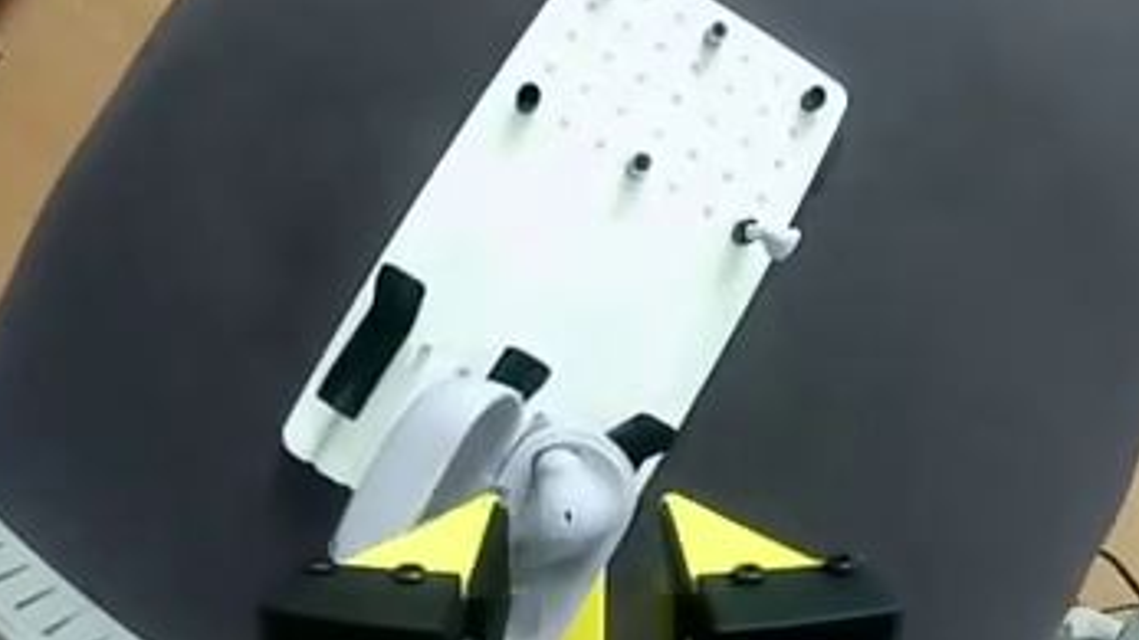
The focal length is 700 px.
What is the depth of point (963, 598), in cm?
33.7
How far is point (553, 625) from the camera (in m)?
0.102
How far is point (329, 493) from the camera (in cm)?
29.6
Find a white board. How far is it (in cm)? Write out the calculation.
Location: (602, 270)
Edges: (430, 178), (713, 364)
Size in the image = √((713 - 430)² + (364 - 178)²) = 339 px
Real size ≈ 15.7 cm
Depth = focal length · real size / size in the image = 700 · 15.7 / 339 = 32.4 cm
